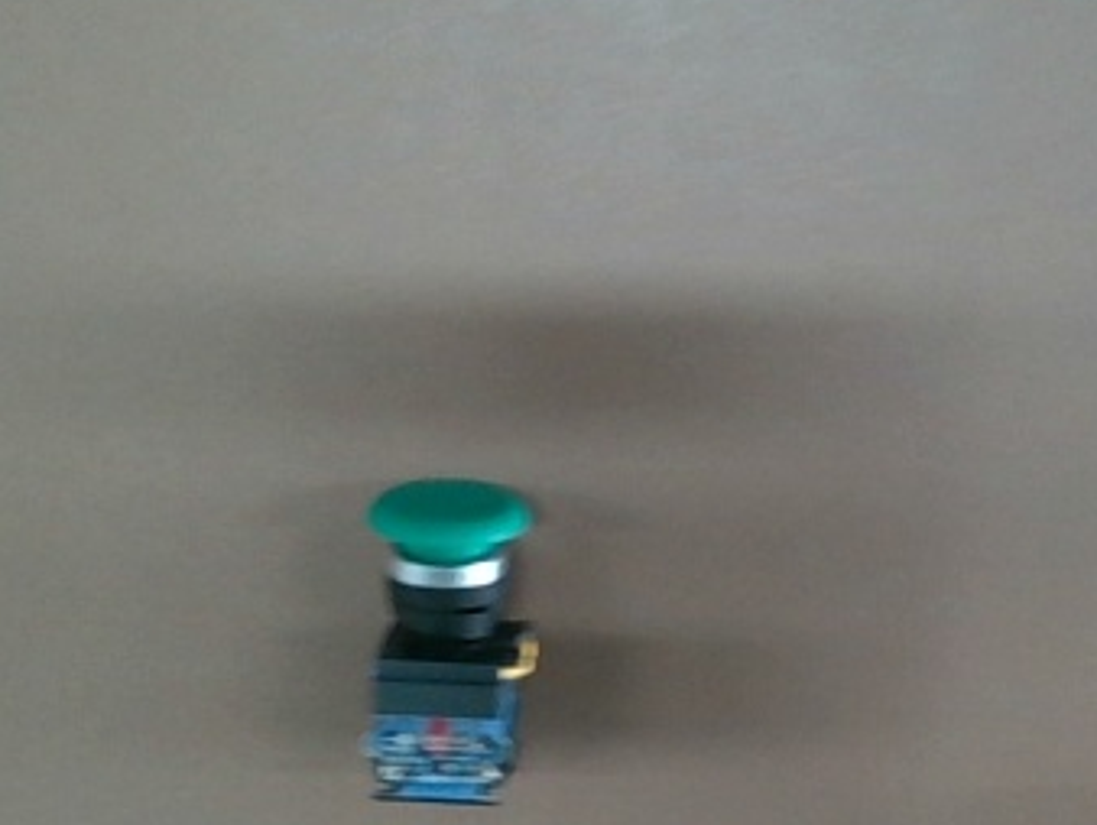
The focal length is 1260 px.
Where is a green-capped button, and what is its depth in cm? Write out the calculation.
Position in the image: (433, 521)
Opposite edges: (371, 521), (530, 521)
Span in pixels = 530 - 371 = 159 px
Real span ~ 3.8 cm
Depth = focal length * real span / span in pixels = 1260 * 3.8 / 159 = 30.1 cm
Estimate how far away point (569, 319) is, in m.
0.315
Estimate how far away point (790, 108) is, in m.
0.303
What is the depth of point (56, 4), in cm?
29.2
